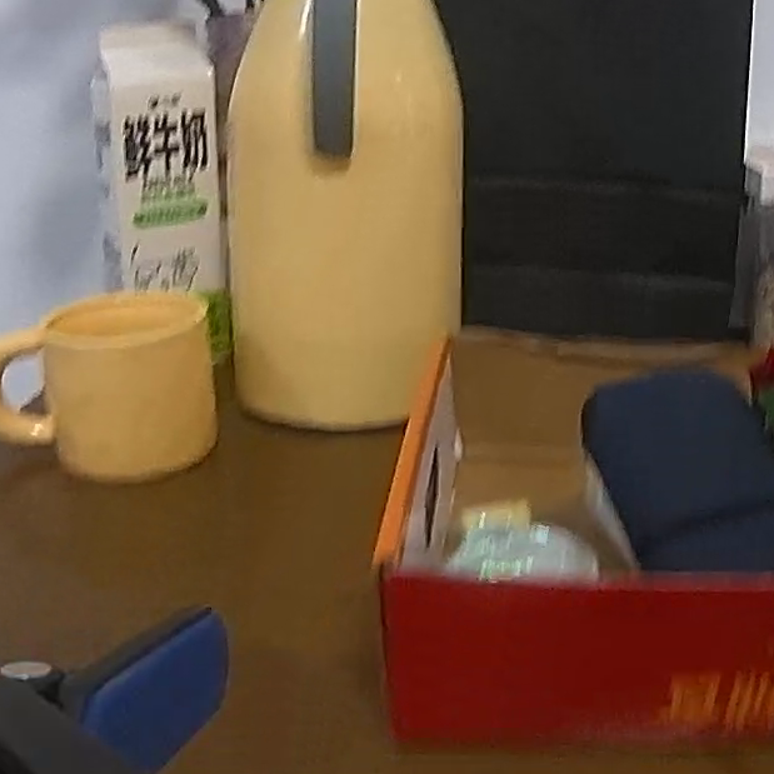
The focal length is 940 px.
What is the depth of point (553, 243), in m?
0.633
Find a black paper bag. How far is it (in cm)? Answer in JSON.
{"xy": [597, 24], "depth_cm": 59.0}
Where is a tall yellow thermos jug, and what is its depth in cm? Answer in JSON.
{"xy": [346, 103], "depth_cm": 44.0}
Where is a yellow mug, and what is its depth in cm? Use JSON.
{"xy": [131, 408], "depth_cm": 43.9}
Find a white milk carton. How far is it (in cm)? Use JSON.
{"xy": [153, 86], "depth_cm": 53.9}
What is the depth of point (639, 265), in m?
0.634
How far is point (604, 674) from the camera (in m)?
0.271
